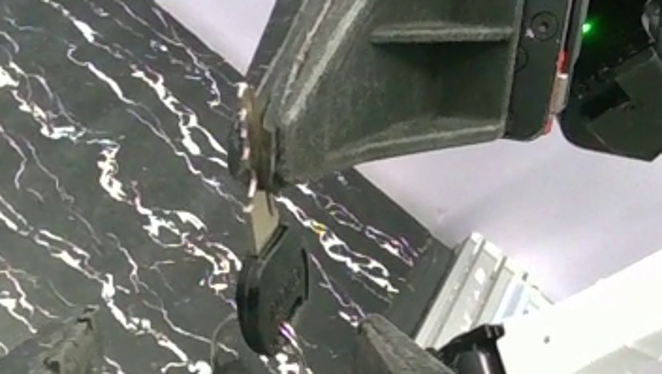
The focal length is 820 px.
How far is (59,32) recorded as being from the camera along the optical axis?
0.774 meters

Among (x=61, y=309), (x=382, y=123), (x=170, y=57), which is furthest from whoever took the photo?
(x=170, y=57)

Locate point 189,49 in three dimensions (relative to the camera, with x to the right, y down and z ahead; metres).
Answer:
(-0.153, -0.146, 0.865)

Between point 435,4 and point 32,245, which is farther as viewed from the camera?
point 32,245

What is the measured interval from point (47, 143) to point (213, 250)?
0.562ft

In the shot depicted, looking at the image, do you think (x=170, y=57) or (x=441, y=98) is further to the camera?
(x=170, y=57)

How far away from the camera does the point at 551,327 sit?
1.879 feet

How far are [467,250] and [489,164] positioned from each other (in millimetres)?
101

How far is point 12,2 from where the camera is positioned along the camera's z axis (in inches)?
30.09

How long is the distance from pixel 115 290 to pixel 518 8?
0.504 metres

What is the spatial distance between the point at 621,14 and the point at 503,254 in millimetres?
648

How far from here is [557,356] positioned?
1.857ft

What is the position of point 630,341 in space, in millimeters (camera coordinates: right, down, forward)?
(190, 99, 540)

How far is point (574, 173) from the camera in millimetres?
839

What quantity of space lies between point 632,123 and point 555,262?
2.028 ft

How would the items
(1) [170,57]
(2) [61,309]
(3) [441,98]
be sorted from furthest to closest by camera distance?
(1) [170,57], (2) [61,309], (3) [441,98]

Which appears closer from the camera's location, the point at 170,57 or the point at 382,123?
the point at 382,123

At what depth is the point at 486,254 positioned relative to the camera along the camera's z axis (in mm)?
910

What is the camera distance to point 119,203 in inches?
27.01

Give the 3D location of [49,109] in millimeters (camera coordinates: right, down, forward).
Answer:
(-252, -69, 708)

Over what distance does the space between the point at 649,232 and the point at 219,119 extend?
44.3 centimetres

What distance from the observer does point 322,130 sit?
14.7 centimetres

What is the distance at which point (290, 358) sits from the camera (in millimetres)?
684
